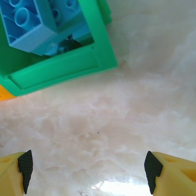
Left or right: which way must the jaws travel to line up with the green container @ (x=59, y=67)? left
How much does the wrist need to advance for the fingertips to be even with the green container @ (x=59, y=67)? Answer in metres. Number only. 0.077
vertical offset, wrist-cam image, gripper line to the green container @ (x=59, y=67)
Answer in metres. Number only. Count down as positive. -0.035
